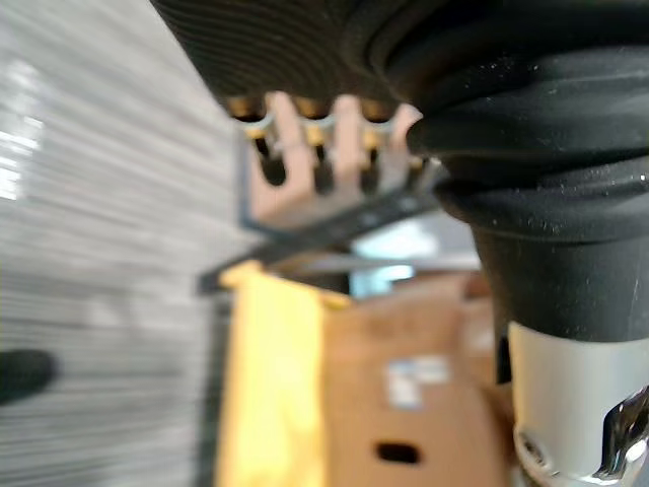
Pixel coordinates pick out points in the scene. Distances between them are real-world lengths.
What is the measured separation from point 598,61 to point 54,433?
62.8cm

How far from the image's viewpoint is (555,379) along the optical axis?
2.99 inches

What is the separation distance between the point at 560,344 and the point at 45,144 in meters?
0.710

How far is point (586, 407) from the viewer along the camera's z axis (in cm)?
7.8

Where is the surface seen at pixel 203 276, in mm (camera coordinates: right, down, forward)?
(-258, 46, 599)

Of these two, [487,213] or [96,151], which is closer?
[487,213]

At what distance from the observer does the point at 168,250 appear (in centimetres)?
60.6

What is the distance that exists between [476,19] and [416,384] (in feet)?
1.429

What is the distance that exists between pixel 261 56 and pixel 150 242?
0.620 meters

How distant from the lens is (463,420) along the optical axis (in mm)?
368

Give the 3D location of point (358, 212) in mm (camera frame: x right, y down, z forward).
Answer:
(30, -52, 398)

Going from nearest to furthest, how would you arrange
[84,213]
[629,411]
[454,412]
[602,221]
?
1. [602,221]
2. [629,411]
3. [454,412]
4. [84,213]

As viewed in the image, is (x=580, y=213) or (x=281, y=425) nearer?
(x=580, y=213)

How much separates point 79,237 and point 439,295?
0.578 meters

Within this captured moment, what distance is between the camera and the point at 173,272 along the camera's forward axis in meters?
0.600

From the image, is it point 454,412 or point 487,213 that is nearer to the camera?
point 487,213

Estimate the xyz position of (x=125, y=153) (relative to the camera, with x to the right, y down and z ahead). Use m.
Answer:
(-0.408, -0.192, 0.596)

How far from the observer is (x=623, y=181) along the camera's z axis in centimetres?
4.9

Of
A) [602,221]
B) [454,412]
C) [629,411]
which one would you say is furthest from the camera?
[454,412]

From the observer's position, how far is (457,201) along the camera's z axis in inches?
2.44

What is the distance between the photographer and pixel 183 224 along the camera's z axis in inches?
25.35

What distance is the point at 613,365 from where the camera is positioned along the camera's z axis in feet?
0.217

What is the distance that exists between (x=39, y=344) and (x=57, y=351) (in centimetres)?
2.4
